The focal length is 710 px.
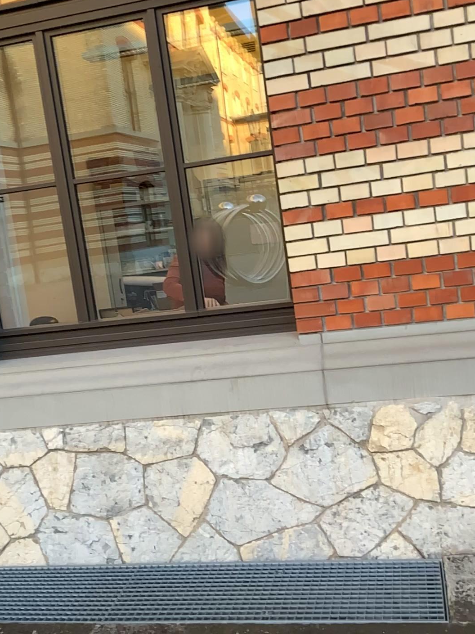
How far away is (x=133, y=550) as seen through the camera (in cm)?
342

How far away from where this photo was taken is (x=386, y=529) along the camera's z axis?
124 inches

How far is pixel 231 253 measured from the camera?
4.21 m

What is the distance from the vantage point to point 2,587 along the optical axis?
10.8 ft

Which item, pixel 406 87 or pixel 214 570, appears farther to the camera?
pixel 214 570

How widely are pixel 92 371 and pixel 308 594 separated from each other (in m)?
1.39

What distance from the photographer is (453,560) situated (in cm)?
302

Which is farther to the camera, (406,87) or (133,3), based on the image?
(133,3)

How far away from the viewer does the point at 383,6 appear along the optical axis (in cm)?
291

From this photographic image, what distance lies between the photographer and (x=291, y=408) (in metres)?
3.17

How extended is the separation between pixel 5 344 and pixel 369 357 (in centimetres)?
196

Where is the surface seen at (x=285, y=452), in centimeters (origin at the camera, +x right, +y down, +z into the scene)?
(21, 60, 321)

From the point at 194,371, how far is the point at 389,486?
100cm

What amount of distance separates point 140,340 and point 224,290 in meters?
0.92

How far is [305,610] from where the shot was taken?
282 cm

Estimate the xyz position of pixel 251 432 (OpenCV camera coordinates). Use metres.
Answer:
(0.06, 0.52, 3.23)

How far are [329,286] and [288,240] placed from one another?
0.28 metres

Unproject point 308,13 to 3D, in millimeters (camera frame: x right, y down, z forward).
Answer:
(301, -1283, 2975)

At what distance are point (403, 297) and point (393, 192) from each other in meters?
0.45

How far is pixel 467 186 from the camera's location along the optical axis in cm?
294

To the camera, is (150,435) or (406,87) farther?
(150,435)
